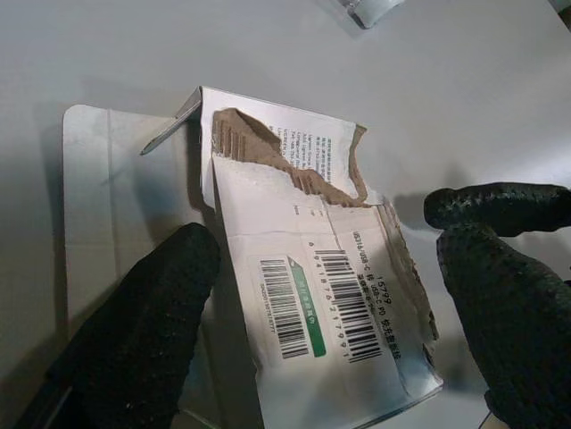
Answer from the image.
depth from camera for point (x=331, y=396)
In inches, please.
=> 3.9
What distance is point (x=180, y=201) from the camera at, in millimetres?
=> 111
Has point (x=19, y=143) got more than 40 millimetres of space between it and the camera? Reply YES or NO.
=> YES
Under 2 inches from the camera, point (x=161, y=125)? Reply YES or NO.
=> NO
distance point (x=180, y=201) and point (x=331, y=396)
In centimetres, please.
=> 7.2
